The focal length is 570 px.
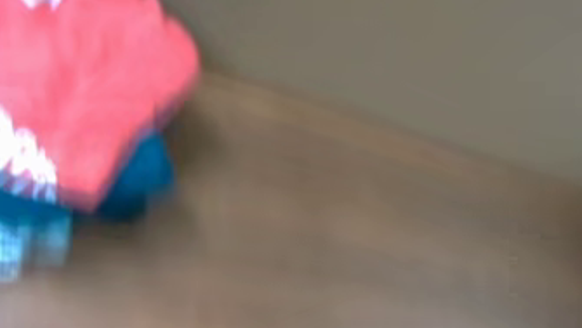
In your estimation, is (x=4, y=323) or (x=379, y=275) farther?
(x=379, y=275)

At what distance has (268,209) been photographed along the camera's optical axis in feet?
2.029

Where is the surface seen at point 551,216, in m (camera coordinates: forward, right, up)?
(0.784, 0.379, -0.076)

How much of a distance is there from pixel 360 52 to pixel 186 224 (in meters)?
0.255

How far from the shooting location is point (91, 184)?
0.437 metres

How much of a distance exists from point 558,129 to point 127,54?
520mm

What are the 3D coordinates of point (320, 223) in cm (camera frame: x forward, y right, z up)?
(63.4, 3.4, -6.6)

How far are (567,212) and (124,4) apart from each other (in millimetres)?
665

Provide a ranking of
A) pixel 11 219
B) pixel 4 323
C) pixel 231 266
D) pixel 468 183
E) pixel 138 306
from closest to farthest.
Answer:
1. pixel 11 219
2. pixel 4 323
3. pixel 138 306
4. pixel 231 266
5. pixel 468 183

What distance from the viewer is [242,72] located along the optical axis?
25.60 inches

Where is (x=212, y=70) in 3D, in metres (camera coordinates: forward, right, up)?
(0.655, -0.087, 0.107)

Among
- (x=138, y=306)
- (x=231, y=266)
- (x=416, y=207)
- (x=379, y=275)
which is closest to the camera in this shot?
(x=138, y=306)

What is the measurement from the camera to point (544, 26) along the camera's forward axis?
548mm

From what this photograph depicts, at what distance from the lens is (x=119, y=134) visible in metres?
0.458

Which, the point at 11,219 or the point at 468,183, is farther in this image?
the point at 468,183

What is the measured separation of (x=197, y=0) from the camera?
568 mm

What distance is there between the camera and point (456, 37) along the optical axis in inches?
22.52

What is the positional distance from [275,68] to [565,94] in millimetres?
340

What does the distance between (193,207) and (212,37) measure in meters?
0.180

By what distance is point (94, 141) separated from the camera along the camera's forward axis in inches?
17.54

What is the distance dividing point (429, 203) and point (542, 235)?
0.186 meters

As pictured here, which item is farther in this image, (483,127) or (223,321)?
(483,127)

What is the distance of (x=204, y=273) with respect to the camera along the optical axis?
555 mm
